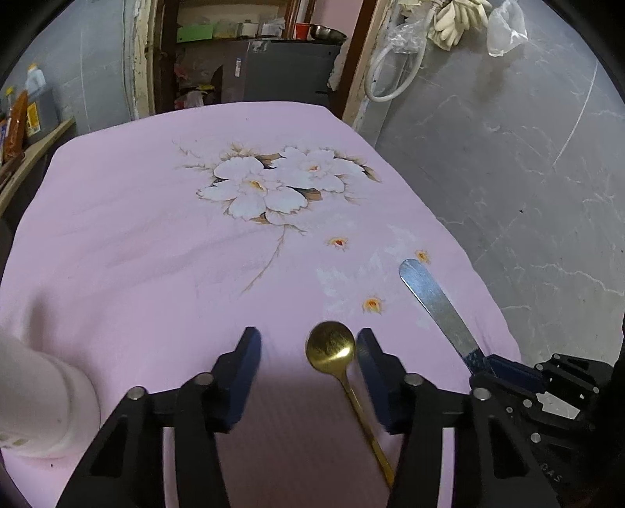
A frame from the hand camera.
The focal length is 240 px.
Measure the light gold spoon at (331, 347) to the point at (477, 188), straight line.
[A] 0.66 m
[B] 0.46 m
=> A
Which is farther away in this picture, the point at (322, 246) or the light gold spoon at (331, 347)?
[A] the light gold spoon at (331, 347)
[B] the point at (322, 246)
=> B
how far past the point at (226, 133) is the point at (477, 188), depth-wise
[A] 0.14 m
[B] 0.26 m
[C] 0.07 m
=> B
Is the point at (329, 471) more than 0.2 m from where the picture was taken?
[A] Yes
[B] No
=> B
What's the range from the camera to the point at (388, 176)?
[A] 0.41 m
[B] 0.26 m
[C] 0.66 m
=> B
